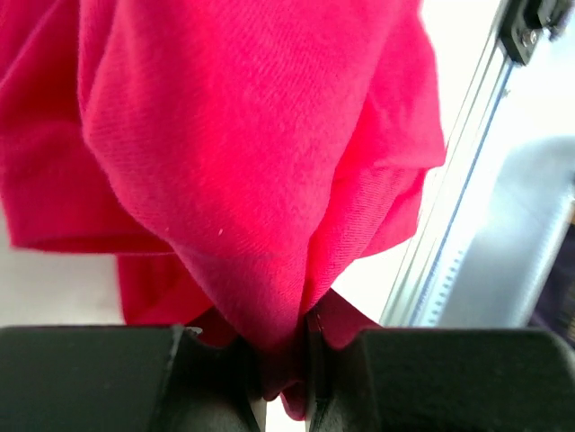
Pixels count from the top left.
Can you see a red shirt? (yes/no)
Yes.
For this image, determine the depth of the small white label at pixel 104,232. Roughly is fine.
No small white label in this image.
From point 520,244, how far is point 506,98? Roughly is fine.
About 12 inches.
